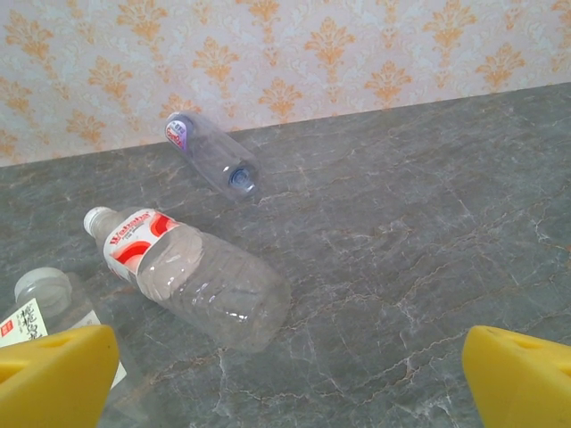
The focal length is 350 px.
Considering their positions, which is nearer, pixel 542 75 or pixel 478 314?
pixel 478 314

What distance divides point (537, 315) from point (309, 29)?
368 millimetres

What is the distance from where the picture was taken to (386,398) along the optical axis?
0.755 ft

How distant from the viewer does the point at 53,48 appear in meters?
0.42

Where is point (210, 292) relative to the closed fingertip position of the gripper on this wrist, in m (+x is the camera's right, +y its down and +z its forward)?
(-0.055, 0.022, 0.148)

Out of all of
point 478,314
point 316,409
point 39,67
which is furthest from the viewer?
point 39,67

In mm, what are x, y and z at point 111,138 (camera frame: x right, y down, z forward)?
(-263, -107, 512)

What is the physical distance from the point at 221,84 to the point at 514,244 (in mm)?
379

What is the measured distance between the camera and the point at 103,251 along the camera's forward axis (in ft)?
0.98

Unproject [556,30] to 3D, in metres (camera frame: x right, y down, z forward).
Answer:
(0.320, -0.216, 0.414)

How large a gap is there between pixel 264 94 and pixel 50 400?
0.44 m

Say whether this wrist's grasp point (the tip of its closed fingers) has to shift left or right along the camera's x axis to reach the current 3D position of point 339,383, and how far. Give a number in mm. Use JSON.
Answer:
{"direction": "right", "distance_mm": 35}

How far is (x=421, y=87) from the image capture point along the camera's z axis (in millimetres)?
462

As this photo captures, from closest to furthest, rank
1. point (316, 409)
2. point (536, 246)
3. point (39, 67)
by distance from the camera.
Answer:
1. point (316, 409)
2. point (536, 246)
3. point (39, 67)

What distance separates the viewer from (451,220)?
0.33m

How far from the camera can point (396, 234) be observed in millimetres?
324

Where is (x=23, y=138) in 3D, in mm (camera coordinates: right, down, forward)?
(-393, -107, 512)

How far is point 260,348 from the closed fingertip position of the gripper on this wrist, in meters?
0.17

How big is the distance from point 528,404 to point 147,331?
286mm

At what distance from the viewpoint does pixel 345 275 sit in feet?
0.99

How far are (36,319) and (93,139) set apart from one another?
334 mm

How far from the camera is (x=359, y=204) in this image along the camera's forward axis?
35.9 cm

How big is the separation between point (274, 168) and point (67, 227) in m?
0.25

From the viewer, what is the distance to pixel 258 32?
0.41m

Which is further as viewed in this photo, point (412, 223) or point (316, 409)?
point (412, 223)

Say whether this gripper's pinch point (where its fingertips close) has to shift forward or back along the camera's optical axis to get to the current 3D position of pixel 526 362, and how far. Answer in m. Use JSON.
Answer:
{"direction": "back", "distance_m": 0.023}

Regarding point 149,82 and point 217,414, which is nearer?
point 217,414
